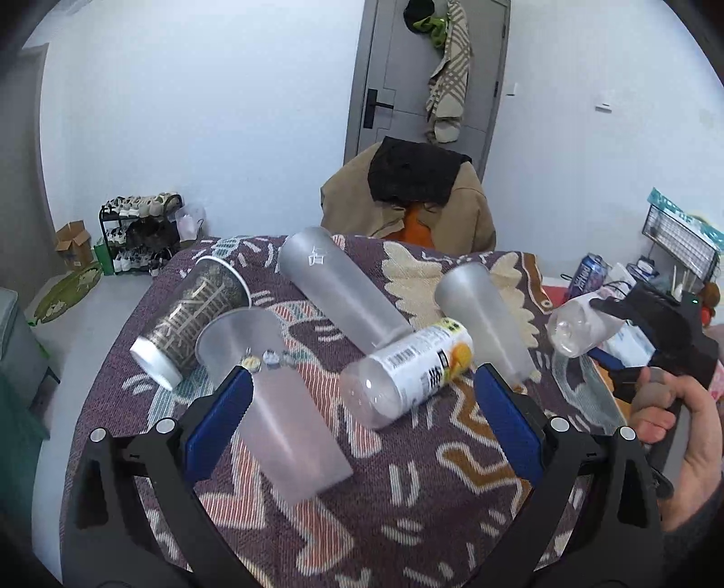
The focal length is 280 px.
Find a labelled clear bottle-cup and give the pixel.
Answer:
(407,375)

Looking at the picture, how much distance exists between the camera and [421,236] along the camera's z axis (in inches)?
35.93

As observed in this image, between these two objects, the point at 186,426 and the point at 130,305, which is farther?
the point at 130,305

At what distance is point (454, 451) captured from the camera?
221mm

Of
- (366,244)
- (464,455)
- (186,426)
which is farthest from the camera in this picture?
(366,244)

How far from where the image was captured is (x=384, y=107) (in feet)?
4.349

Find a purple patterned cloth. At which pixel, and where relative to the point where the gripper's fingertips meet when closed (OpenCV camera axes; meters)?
[407, 497], offset (0.038, 0.139, 0.052)

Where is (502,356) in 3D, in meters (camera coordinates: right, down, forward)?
(0.150, 0.071, 0.266)

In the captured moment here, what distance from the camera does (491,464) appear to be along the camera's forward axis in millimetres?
207

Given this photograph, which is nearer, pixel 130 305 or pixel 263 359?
pixel 263 359

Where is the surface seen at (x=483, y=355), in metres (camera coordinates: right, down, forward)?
(0.134, 0.072, 0.281)

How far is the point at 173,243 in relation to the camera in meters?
1.449

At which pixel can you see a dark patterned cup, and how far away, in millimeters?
[190, 326], 229 millimeters

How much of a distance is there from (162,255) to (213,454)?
189.3cm

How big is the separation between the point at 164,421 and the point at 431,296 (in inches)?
15.34

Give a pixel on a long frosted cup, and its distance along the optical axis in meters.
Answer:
(343, 294), 0.316 meters

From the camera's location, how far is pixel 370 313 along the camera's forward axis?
29.7 centimetres

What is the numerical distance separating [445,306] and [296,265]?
0.641ft

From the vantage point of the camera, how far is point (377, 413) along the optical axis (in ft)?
0.722

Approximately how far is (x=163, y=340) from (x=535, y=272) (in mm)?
593

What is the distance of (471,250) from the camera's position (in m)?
0.834
